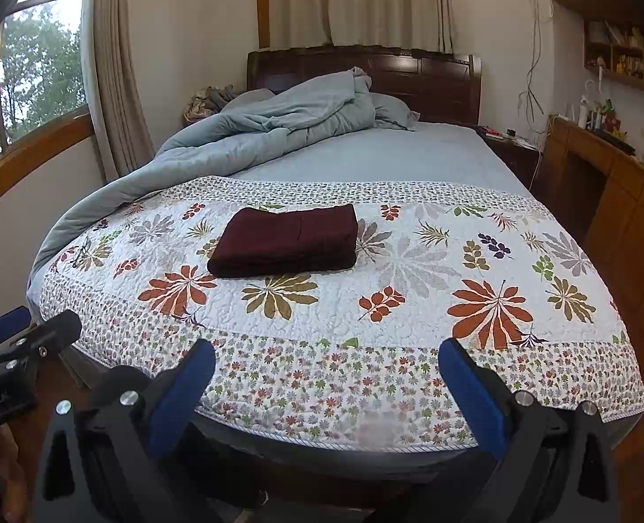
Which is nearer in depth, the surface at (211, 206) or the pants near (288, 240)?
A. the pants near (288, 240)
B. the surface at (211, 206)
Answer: A. the pants near (288, 240)
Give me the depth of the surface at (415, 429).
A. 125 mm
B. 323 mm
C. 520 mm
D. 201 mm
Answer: B. 323 mm
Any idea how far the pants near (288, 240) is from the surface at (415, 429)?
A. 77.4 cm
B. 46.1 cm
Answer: B. 46.1 cm
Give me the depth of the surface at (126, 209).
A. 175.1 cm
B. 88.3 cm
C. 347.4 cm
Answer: B. 88.3 cm
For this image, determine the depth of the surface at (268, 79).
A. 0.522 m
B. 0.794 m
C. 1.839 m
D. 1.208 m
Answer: C. 1.839 m
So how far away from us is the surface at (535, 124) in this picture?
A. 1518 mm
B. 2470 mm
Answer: A. 1518 mm
